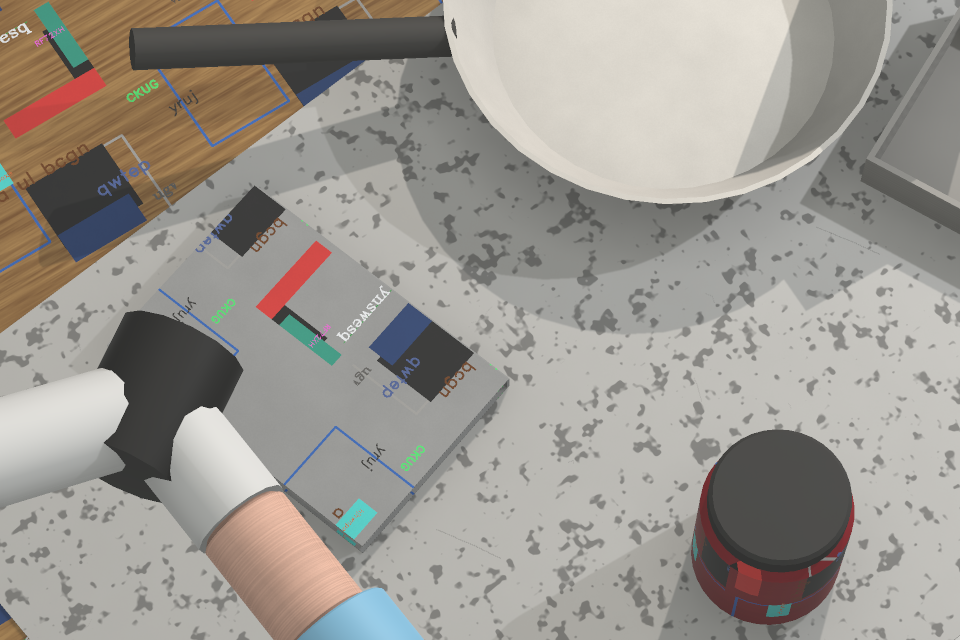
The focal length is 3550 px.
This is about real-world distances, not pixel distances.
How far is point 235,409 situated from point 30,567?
0.13 meters

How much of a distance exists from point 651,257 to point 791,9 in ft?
0.54

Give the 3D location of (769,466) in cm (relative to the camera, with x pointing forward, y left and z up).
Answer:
(173.8, -14.2, -7.2)

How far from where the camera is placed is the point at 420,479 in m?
1.82

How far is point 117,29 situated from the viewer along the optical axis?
1933 mm

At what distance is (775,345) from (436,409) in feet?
0.60

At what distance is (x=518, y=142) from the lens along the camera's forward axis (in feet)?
6.10

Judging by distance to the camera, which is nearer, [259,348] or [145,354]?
[145,354]

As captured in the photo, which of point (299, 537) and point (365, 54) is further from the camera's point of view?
point (365, 54)

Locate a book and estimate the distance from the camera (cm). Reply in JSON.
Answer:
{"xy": [328, 366], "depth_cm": 184.6}

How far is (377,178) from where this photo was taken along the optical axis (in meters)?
1.90

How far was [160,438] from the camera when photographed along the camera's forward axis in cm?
164.3

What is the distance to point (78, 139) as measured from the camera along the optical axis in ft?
6.26

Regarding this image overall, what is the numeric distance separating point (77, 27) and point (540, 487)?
36.5 cm

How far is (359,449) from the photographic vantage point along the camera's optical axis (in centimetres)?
182.9

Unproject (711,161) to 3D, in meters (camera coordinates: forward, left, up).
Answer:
(1.900, -0.124, 0.085)

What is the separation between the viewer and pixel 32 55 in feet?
6.32

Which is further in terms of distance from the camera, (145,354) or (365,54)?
(365,54)
